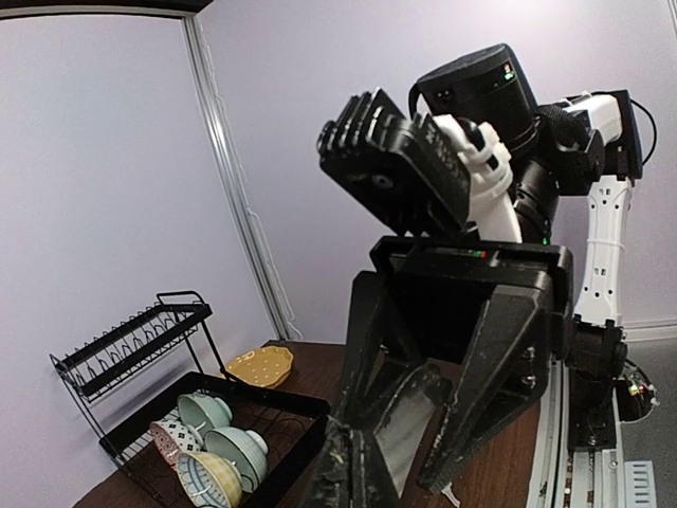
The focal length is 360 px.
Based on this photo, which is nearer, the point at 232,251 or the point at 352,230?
the point at 352,230

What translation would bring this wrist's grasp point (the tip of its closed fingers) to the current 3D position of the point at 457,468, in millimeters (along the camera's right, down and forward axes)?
(40, 25, 22)

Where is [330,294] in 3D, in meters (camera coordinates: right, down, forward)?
(-0.046, 0.076, 0.883)

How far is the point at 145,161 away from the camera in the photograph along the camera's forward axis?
68.0 centimetres

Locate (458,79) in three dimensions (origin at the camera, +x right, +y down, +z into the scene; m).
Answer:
(0.055, -0.093, 0.158)

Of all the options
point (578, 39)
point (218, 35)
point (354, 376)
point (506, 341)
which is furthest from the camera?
point (218, 35)

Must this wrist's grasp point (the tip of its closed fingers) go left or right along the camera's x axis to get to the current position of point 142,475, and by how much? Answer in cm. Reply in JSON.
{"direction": "left", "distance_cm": 38.3}

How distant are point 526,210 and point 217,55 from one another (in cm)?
88.8

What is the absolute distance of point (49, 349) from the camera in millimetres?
472

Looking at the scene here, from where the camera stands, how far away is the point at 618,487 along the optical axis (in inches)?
11.13

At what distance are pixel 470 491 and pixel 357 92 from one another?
69.7cm

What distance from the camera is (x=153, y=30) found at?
0.672 metres

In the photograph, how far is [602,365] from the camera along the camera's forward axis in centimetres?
35.5

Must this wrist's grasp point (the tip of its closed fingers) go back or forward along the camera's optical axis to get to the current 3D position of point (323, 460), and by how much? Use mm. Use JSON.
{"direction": "back", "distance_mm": 18}

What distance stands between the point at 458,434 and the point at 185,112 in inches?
35.92

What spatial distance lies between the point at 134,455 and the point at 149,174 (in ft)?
1.975

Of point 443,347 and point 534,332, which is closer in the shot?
point 534,332

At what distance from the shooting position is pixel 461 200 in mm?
116

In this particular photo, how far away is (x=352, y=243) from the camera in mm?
791

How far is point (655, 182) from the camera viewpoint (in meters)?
0.438

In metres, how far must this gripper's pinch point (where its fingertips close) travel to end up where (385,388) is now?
0.070

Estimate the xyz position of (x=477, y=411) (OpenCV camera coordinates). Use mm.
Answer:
(45, 51, 111)

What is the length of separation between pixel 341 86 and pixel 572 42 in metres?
0.446

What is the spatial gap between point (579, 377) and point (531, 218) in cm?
37.4

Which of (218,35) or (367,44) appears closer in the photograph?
(367,44)

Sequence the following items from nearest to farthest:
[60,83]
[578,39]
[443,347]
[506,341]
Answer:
[506,341] → [443,347] → [578,39] → [60,83]

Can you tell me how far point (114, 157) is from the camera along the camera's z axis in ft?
2.017
